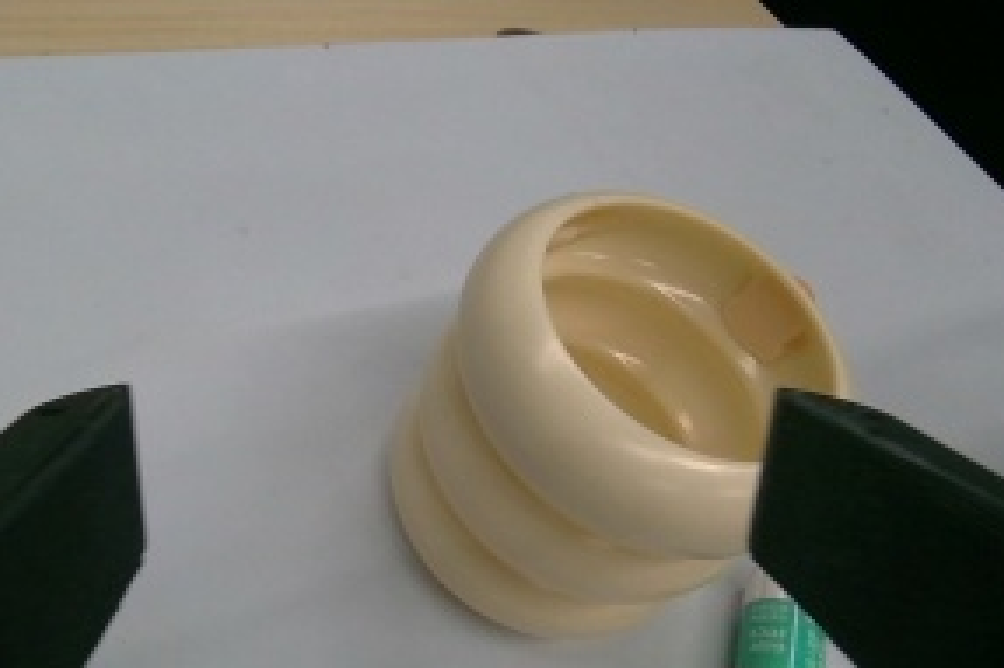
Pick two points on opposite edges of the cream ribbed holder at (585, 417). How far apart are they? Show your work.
Real size ≈ 12.7 cm
Edges: (477, 611), (723, 229)
Apparent size = sqrt((723 - 477)^2 + (611 - 229)^2) = 454 px
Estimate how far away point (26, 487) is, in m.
0.073
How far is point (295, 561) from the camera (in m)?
0.228
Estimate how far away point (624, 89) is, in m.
0.415
